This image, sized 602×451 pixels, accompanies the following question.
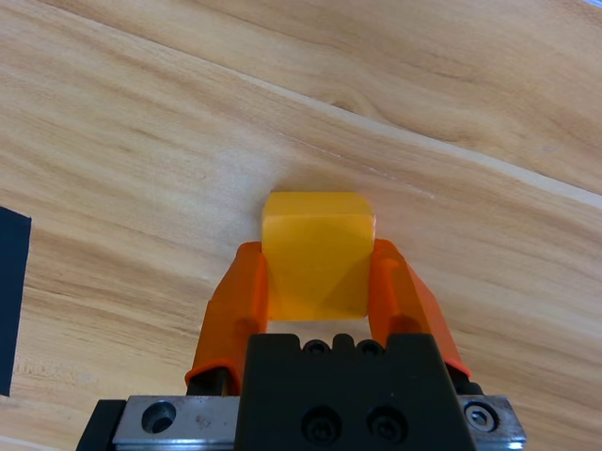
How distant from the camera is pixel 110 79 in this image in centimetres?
14.6

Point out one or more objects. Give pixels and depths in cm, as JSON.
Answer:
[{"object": "black tape", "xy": [11, 281], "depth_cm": 17.3}, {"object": "yellow cube", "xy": [316, 255], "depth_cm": 13.1}]

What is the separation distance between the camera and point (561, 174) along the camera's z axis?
0.158m

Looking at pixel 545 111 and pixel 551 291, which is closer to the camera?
pixel 545 111

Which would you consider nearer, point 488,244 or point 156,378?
point 488,244

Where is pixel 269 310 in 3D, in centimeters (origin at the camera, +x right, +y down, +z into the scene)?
(-1.2, 2.9, 13.9)

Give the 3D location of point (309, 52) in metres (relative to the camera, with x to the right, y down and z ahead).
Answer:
(0.004, -0.071, 0.144)

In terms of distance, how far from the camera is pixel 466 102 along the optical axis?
0.149 meters

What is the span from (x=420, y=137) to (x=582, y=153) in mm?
70

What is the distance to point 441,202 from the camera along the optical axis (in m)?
0.162

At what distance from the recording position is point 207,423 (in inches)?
2.97

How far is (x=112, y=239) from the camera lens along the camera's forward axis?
167mm

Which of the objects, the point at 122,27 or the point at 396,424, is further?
the point at 122,27

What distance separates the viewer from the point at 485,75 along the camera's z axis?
0.479 ft

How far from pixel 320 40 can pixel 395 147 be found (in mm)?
52

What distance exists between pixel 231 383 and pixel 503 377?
0.162m

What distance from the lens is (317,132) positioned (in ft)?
0.501

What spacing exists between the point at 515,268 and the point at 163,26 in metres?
0.184
